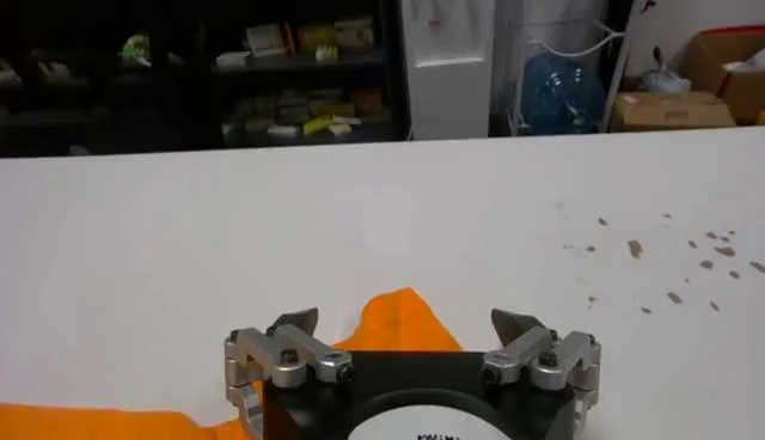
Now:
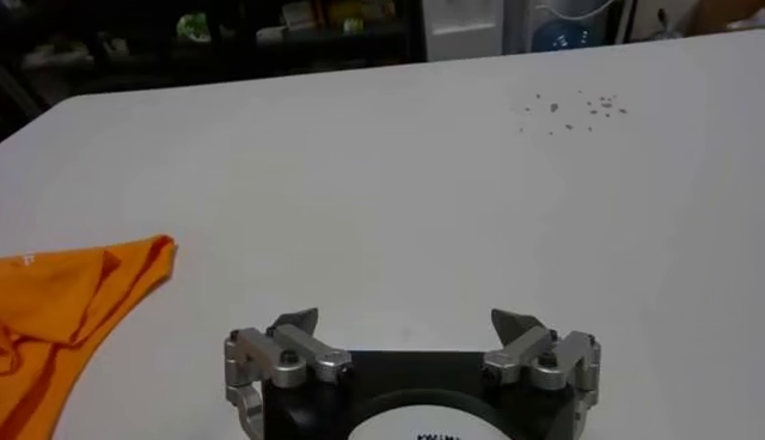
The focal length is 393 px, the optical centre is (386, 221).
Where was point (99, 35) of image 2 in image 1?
[33, 53]
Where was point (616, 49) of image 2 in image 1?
[698, 138]
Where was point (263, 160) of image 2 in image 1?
[153, 328]
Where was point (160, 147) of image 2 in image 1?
out of view
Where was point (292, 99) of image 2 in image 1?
[221, 195]
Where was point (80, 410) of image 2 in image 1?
out of view
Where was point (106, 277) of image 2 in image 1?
out of view
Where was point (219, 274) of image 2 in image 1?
out of view
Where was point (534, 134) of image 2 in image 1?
[618, 311]
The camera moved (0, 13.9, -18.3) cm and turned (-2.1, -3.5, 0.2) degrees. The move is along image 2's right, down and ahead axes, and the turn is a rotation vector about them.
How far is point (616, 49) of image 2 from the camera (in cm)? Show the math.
Match in image 1: (698, 138)
Lens distortion: small
Corrected for the turn = (698, 138) rotated by (2.1, 3.5, -0.2) degrees = (742, 117)
Shift in x = 742 − 616 = 126 px
Pixels from centre = 742 − 386 = 356 px
Depth = (focal length × move right − pixels from centre × move ahead) / shift = (393 × 0 − 356 × (-18.3)) / 126 = (0 − (-6514.8)) / 126 = 6514.8 / 126 = 51.7 cm
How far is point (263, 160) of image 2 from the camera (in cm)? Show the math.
Match in image 1: (153, 328)
Lens distortion: small
Corrected for the turn = (153, 328) rotated by (2.1, 3.5, -0.2) degrees = (187, 310)
Shift in y = 310 − 160 = 150 px
Pixels from centre = 310 − 221 = 89 px
Depth = (focal length × move down − pixels from centre × move ahead) / shift = (393 × 13.9 − 89 × (-18.3)) / 150 = (5462.7 − (-1628.7)) / 150 = 7091.4 / 150 = 47.3 cm
